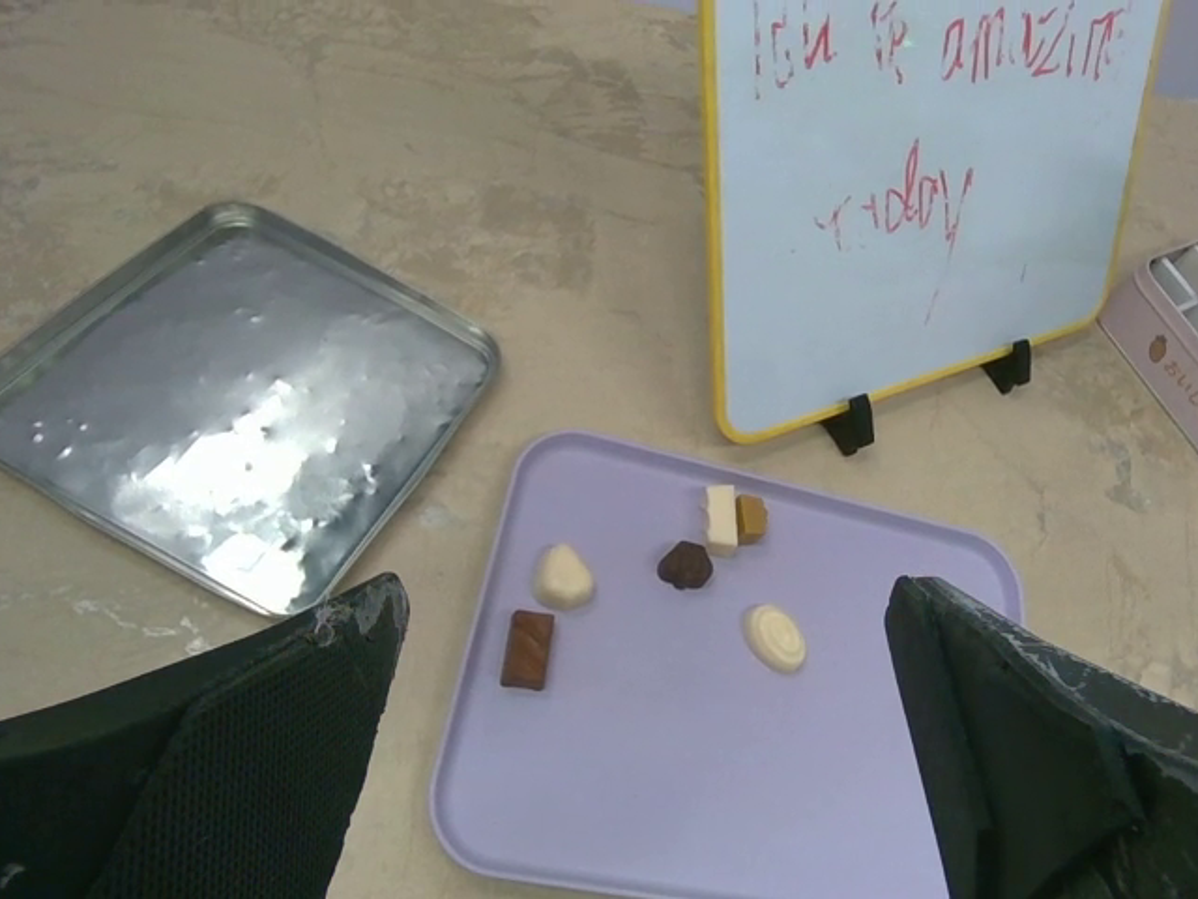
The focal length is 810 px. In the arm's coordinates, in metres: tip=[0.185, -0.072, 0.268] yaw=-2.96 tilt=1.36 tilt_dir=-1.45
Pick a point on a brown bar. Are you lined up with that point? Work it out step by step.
Brown bar: pixel (532, 626)
Going straight down, the gripper lands at: (530, 783)
Gap right in the image ≈ -0.008 m
Gap up in the image ≈ 0.068 m
Image right, in the arm's axes = (cos(yaw), sin(yaw)) = (cos(-2.96), sin(-2.96)) = (-0.984, -0.181)
Image up, in the arm's axes = (-sin(yaw), cos(yaw)) = (0.181, -0.984)
Move = gap right * image right + gap up * image up = -0.008 * (-0.984, -0.181) + 0.068 * (0.181, -0.984) = (0.020, -0.065) m
Goal = tip + move = (0.185, -0.072) + (0.020, -0.065) = (0.205, -0.137) m
Length of the move = sqrt(0.020^2 + (-0.065)^2) = 0.068 m
Lined up (within 0.02 m)? 0.068 >= 0.02, so no
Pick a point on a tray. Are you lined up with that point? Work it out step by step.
Tray: pixel (229, 407)
Going straight down, the gripper lands at: (530, 783)
Gap right in the image ≈ -0.169 m
Gap up in the image ≈ 0.166 m
Image right, in the arm's axes = (cos(yaw), sin(yaw)) = (cos(-2.96), sin(-2.96)) = (-0.984, -0.181)
Image up, in the arm's axes = (-sin(yaw), cos(yaw)) = (0.181, -0.984)
Move = gap right * image right + gap up * image up = -0.169 * (-0.984, -0.181) + 0.166 * (0.181, -0.984) = (0.196, -0.133) m
Goal = tip + move = (0.185, -0.072) + (0.196, -0.133) = (0.381, -0.205) m
Length of the move = sqrt(0.196^2 + (-0.133)^2) = 0.237 m
Lined up (within 0.02 m)? 0.237 >= 0.02, so no
